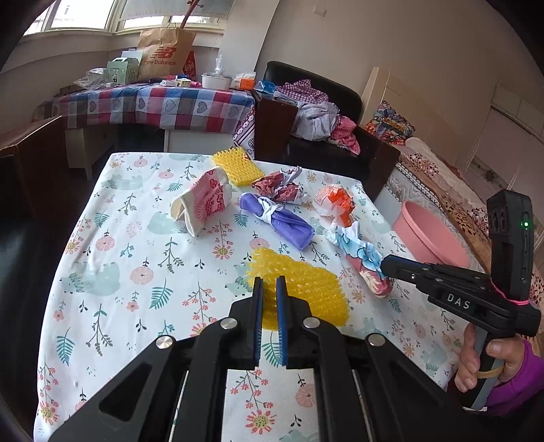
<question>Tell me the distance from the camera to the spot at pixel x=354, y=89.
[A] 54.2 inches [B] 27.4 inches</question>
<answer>[A] 54.2 inches</answer>
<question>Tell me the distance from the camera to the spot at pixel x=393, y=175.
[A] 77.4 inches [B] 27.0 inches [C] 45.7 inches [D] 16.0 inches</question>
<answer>[C] 45.7 inches</answer>
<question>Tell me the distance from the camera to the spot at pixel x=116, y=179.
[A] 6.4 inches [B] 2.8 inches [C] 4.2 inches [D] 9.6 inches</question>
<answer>[D] 9.6 inches</answer>
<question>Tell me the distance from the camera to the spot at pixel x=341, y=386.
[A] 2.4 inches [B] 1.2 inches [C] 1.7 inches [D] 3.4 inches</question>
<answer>[C] 1.7 inches</answer>
